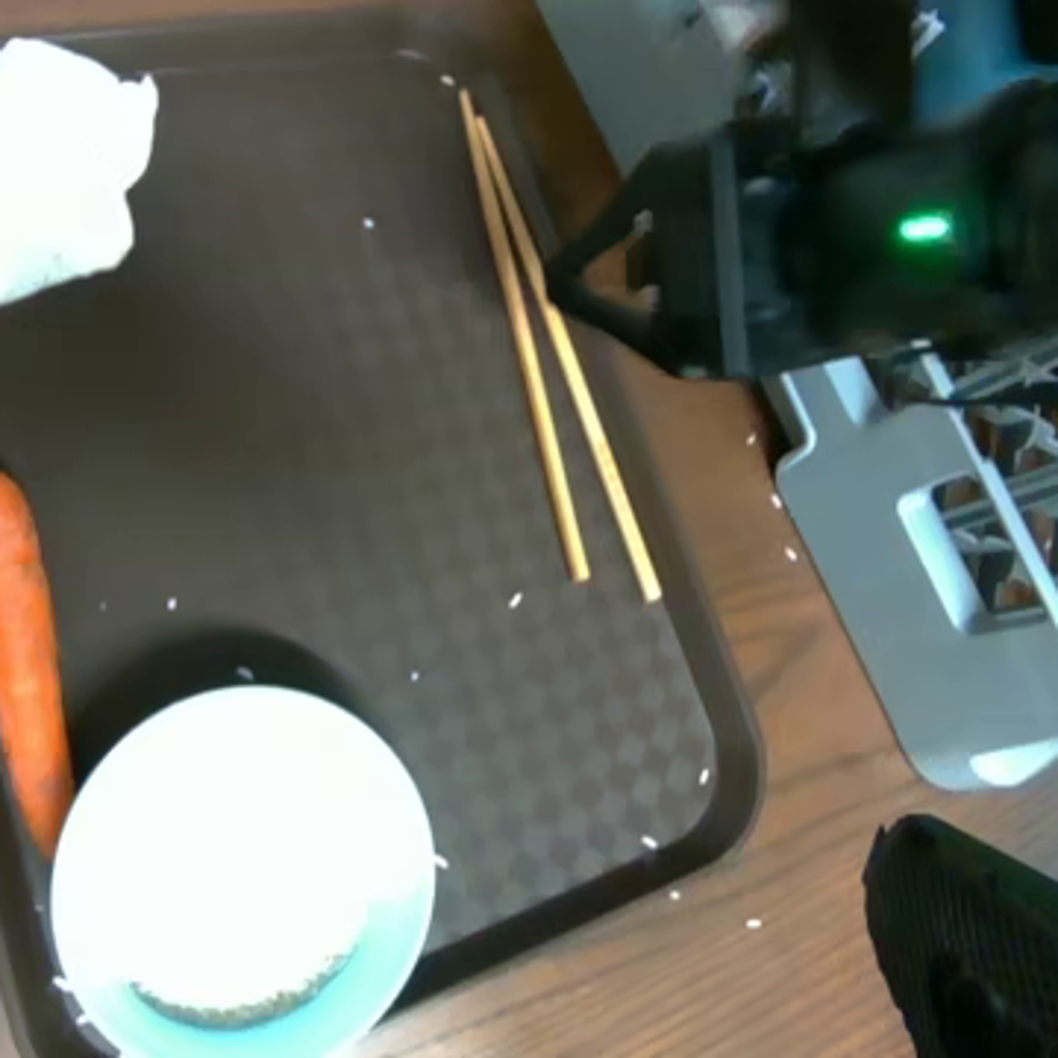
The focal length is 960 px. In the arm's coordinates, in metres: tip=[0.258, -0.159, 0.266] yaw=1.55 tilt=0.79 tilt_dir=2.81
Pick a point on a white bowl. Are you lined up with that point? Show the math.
White bowl: pixel (254, 794)
Spot straight below the gripper: (197, 826)
Offset right in the picture: about 0.019 m
Offset up in the picture: about 0.011 m
Picture right, in the arm's axes = (cos(yaw), sin(yaw)) = (cos(1.55), sin(1.55)) = (0.021, 1.000)
Picture up, in the arm's axes = (-sin(yaw), cos(yaw)) = (-1.000, 0.021)
Move = offset right * picture right + offset up * picture up = 0.019 * (0.021, 1.000) + 0.011 * (-1.000, 0.021) = (-0.011, 0.019) m
Target = tip + move = (0.258, -0.159) + (-0.011, 0.019) = (0.247, -0.140) m
Distance to move = sqrt((-0.011)^2 + 0.019^2) = 0.022 m
Lined up (within 0.02 m)? 0.022 >= 0.02, so no
